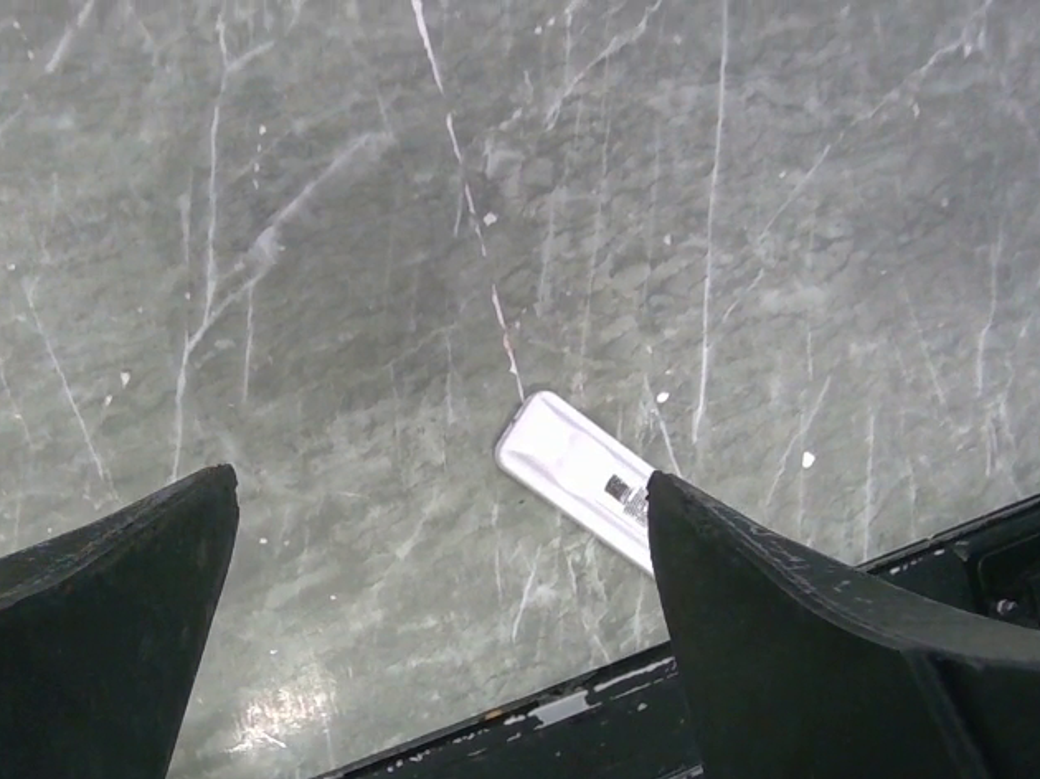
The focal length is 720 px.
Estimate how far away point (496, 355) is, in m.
0.389
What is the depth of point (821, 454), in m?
0.440
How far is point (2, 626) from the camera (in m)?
0.075
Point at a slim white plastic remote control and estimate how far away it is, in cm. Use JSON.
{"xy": [555, 449], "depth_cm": 37.1}
